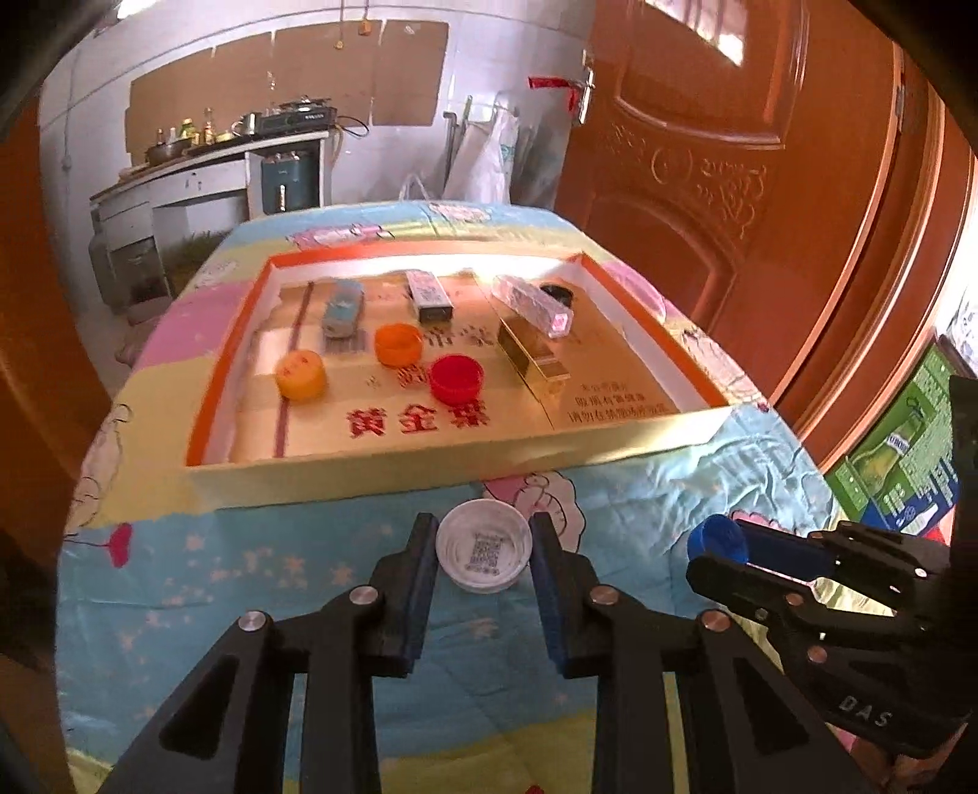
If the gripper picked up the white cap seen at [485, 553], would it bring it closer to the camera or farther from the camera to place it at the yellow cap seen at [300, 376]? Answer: farther
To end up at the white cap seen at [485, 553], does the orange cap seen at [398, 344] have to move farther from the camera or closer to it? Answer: closer
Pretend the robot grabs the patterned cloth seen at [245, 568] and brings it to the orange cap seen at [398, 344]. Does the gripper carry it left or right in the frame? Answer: right
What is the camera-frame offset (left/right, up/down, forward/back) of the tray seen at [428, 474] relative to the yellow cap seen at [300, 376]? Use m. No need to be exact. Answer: 0.08 right / 0.05 down / 0.03 back
